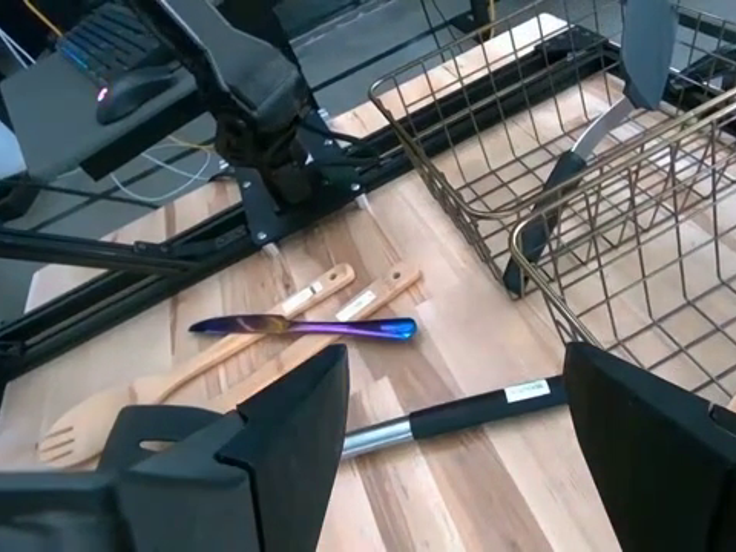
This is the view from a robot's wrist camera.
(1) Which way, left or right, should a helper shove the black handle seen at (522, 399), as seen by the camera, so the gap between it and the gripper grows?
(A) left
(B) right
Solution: B
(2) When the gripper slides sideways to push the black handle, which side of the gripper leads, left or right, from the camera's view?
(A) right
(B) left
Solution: A
